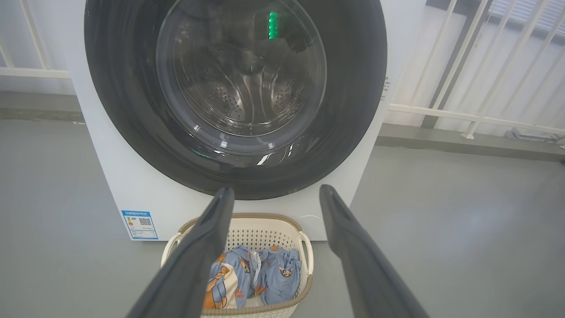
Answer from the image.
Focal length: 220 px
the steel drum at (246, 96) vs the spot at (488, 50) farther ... spot at (488, 50)
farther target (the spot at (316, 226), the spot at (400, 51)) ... spot at (316, 226)
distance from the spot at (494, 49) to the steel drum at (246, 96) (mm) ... 1472
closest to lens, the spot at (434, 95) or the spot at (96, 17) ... spot at (96, 17)
